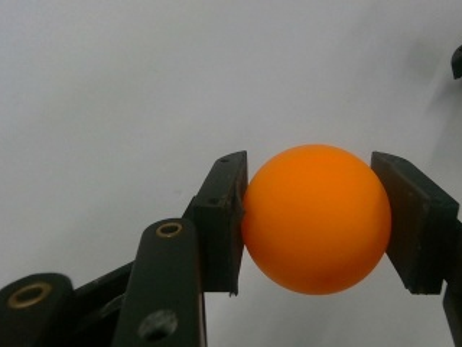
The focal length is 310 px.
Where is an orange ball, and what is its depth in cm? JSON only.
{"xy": [316, 227], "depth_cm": 8.0}
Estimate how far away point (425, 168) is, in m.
0.223
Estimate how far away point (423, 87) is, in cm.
25.3
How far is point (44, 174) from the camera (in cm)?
17.8
